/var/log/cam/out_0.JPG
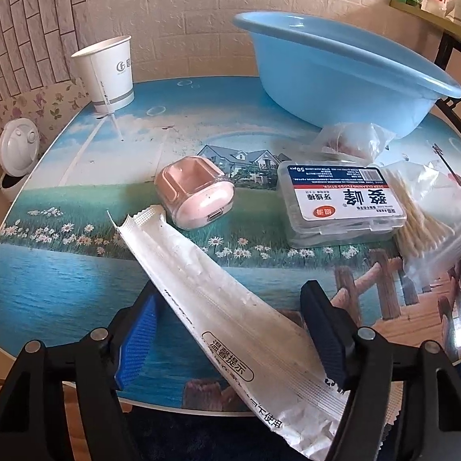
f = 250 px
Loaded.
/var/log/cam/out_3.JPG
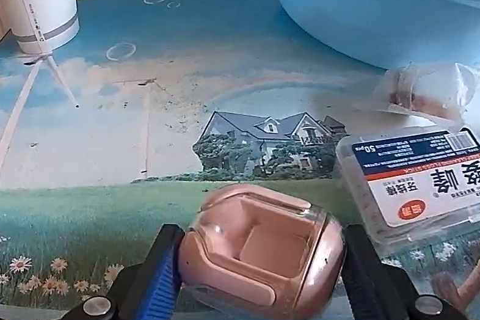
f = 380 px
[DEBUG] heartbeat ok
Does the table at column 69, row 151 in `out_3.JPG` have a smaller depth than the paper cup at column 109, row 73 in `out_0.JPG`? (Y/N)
Y
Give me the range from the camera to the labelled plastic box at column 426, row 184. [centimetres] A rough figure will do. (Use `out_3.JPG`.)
15 centimeters
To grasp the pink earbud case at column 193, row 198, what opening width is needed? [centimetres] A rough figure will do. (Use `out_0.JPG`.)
4 centimeters
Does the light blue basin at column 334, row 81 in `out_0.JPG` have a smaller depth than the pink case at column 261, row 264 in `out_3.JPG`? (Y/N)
N
